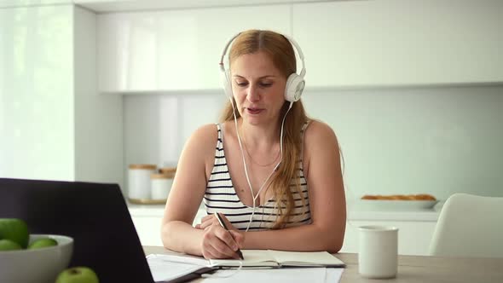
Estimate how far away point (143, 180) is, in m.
4.079
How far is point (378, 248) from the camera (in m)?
2.066
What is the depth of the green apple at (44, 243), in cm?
168.4
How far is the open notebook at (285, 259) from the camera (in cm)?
217.3
